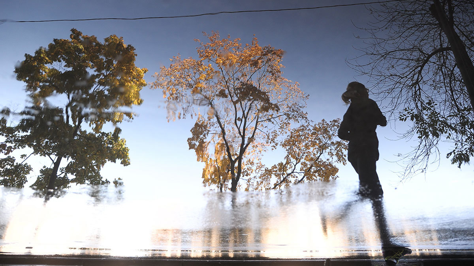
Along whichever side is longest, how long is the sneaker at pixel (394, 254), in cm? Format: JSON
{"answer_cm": 27.0}
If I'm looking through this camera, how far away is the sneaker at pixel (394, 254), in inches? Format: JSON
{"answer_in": 113.2}
